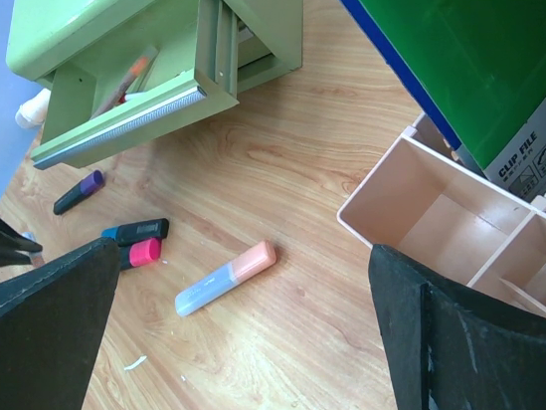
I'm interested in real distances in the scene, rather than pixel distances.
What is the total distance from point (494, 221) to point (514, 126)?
0.089 meters

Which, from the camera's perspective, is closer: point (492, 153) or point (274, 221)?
point (492, 153)

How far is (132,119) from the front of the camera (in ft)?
1.188

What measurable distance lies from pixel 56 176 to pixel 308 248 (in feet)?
1.677

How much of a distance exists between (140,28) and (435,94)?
14.41 inches

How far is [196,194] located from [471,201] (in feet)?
0.956

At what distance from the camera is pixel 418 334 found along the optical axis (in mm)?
102

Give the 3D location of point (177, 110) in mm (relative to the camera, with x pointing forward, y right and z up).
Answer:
(356, -80, 79)

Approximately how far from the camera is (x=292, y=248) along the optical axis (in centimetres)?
37.5

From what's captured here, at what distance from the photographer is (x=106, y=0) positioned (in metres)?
0.372

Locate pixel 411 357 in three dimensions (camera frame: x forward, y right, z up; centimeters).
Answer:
(10.7, 3.4, -3.8)

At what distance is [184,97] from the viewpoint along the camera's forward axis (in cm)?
33.1

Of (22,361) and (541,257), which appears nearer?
(22,361)

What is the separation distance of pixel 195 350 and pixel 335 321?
0.144m

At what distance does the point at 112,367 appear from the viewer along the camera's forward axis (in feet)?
1.469

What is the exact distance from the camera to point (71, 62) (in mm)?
492

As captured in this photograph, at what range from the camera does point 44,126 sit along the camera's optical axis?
1.509ft

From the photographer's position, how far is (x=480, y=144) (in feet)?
0.647

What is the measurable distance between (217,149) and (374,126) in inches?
7.33

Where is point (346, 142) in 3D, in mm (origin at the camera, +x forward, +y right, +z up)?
(383, 66, 56)

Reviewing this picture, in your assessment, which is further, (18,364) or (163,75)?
(163,75)

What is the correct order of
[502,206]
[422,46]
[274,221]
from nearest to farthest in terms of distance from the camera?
[422,46] → [502,206] → [274,221]

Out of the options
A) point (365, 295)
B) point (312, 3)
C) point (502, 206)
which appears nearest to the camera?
point (502, 206)
